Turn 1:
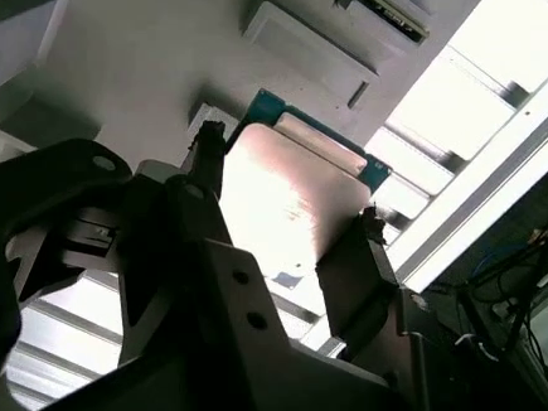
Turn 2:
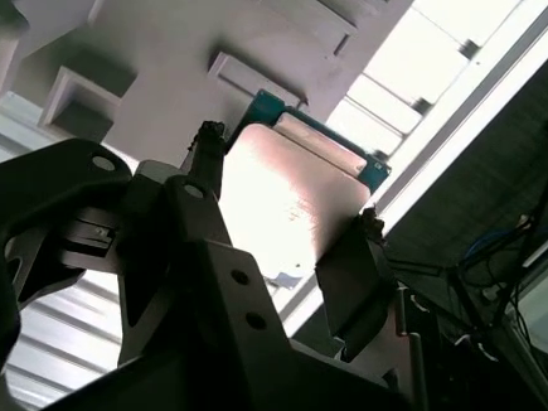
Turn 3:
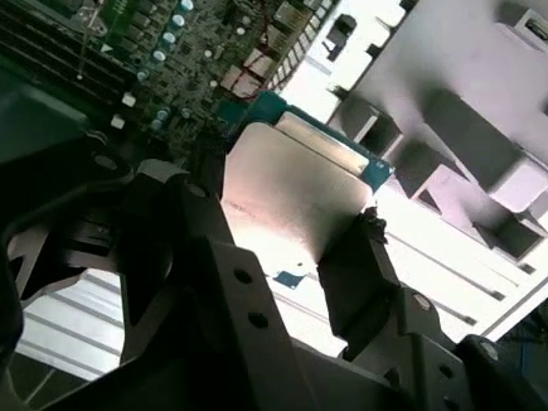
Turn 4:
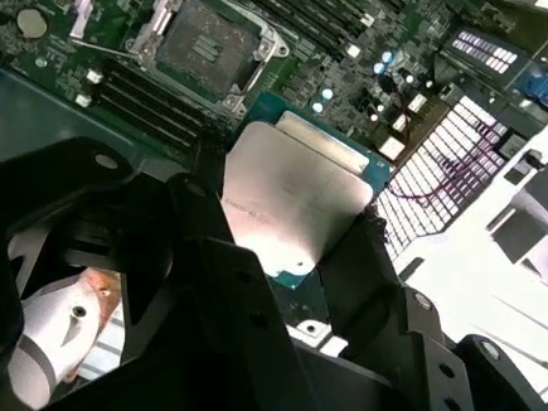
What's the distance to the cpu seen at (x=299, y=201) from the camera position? 14.6 cm
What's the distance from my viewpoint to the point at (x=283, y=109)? 13.8 cm
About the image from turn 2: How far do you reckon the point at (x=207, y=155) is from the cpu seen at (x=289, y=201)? 3.0 cm
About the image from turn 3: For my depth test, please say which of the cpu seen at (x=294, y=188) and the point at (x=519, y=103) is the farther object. The point at (x=519, y=103)
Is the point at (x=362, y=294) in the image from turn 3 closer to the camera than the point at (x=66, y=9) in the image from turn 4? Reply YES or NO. YES
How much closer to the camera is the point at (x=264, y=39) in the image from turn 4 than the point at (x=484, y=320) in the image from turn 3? 17.6 cm
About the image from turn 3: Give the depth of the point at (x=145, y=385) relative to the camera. 6.8 cm
